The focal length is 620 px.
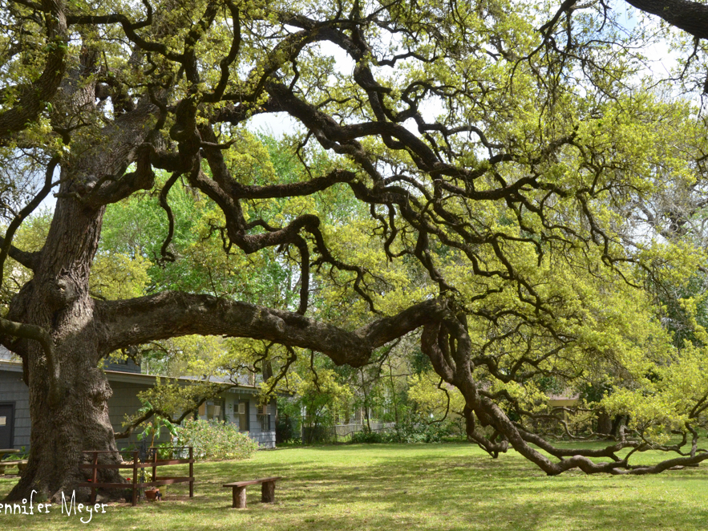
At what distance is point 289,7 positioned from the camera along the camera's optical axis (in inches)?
439

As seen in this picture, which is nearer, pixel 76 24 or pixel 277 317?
pixel 76 24

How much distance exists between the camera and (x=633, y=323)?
16335 mm

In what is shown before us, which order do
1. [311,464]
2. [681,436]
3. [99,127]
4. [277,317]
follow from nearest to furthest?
[99,127]
[277,317]
[311,464]
[681,436]

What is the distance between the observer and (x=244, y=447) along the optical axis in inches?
948

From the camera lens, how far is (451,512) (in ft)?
27.8

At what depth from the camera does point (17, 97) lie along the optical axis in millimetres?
6281

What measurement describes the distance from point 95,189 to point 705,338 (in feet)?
49.0

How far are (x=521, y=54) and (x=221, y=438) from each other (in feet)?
58.7

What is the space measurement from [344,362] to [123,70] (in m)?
6.59

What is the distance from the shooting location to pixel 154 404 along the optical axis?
15.7 m

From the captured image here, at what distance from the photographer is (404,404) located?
3510 cm

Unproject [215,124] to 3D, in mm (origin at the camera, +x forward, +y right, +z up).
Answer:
(13713, -3043, 3090)

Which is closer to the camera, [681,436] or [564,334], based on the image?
[564,334]

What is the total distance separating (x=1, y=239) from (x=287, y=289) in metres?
24.6

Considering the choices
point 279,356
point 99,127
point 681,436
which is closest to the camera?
point 99,127

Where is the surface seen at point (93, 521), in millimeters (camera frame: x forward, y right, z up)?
(7873, -3268, -3215)

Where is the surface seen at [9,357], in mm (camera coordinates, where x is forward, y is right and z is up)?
(22283, -12202, -3250)

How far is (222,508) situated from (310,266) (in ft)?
20.7

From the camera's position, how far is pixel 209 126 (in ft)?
37.2

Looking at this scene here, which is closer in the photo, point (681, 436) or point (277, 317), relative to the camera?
point (277, 317)

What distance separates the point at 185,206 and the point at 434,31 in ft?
89.2

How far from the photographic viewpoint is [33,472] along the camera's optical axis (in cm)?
966
